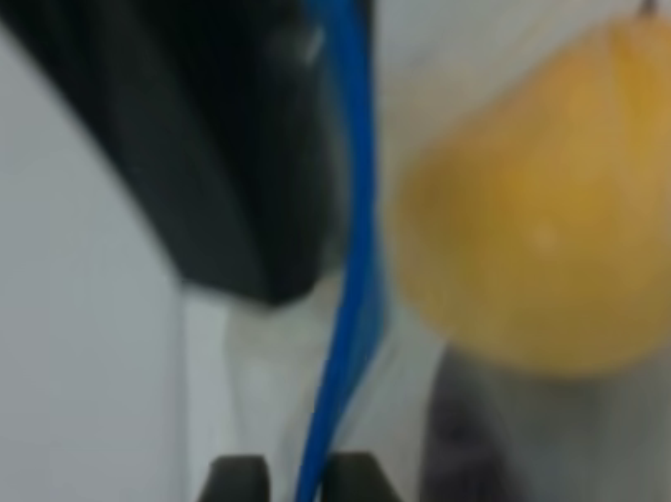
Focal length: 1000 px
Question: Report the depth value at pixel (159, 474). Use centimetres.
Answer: The camera is 53.7 centimetres from pixel (159, 474).

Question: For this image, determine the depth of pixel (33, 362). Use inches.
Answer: Close to 20.2 inches.

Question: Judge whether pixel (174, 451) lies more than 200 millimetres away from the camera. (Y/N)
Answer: Y

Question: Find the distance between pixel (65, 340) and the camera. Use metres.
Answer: Maybe 0.520 metres.

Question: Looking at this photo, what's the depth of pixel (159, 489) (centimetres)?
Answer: The camera is 53.6 centimetres from pixel (159, 489).

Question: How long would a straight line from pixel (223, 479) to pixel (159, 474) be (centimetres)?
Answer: Around 44.4 centimetres.

